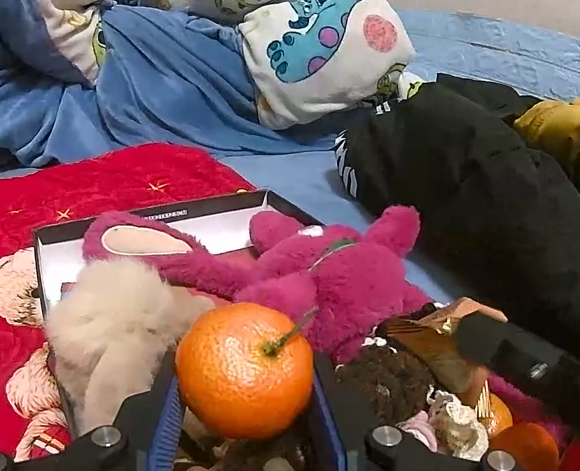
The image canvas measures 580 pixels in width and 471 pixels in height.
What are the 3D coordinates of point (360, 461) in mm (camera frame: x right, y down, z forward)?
(17, 48, 73)

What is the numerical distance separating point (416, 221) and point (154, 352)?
0.639 feet

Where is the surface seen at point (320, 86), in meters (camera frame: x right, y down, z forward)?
(0.061, -0.280, 0.693)

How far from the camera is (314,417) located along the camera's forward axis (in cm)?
9.6

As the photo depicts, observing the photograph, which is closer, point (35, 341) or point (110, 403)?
point (110, 403)

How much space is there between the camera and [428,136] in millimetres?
371

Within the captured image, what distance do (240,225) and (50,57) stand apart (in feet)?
1.58

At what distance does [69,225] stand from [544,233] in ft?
1.17

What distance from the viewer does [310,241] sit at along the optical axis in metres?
0.22

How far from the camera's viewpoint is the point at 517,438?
12.1 cm

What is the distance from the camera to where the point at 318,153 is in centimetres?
74.9

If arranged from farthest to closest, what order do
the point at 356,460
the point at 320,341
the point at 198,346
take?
the point at 320,341 > the point at 198,346 > the point at 356,460

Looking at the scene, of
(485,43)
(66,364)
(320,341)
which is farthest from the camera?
(485,43)

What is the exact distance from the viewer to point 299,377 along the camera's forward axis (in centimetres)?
9.7

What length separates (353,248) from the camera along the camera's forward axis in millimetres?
217

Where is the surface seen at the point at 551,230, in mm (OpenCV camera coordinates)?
(195, -7, 242)

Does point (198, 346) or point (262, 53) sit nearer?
point (198, 346)

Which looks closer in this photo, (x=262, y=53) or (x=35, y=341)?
(x=35, y=341)

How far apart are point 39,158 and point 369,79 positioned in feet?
1.99

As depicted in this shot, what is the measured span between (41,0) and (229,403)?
0.64 m

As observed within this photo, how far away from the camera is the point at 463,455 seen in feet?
0.36

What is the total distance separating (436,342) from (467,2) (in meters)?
0.95

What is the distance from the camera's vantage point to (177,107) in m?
0.64
